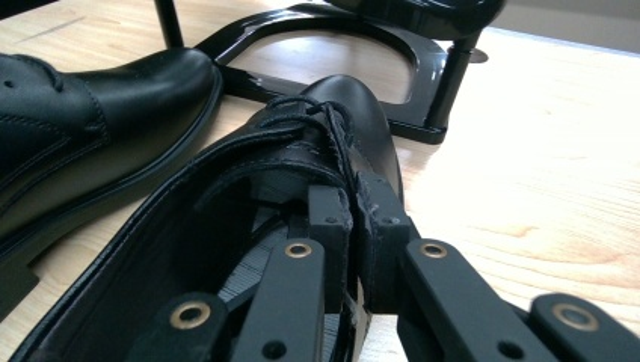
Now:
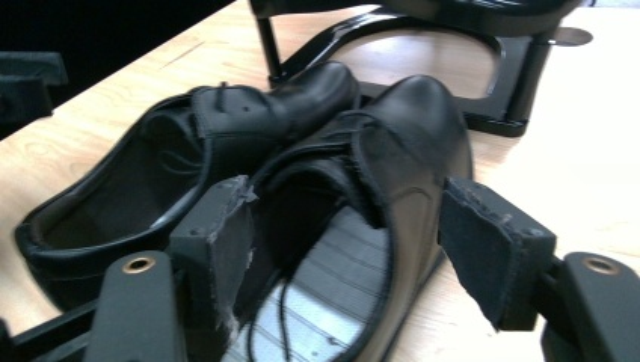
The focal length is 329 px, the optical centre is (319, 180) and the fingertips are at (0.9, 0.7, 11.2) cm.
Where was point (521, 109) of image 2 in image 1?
[441, 116]
